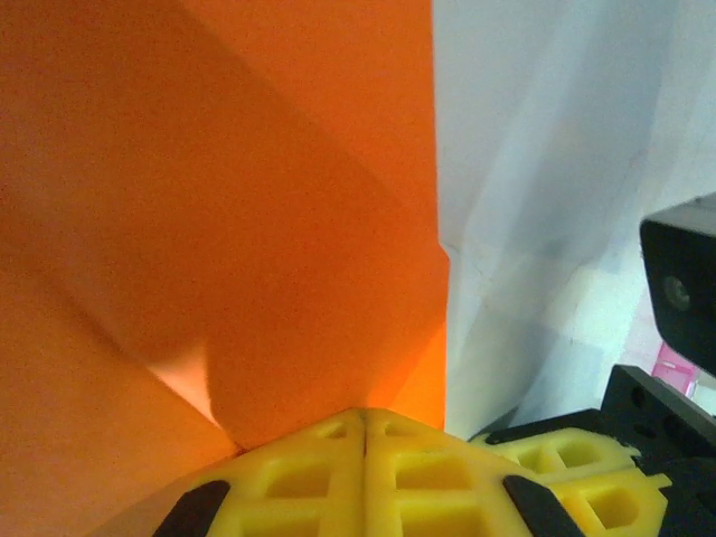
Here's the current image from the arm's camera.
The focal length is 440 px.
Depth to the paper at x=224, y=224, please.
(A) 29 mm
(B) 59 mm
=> (B)
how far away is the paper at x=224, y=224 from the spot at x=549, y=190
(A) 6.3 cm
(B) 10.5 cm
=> (B)
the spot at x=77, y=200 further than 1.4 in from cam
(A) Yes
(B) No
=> (A)
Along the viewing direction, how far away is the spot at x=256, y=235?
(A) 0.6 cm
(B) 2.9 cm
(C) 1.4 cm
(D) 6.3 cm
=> (D)
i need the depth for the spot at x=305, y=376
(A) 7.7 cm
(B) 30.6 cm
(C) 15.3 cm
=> (A)
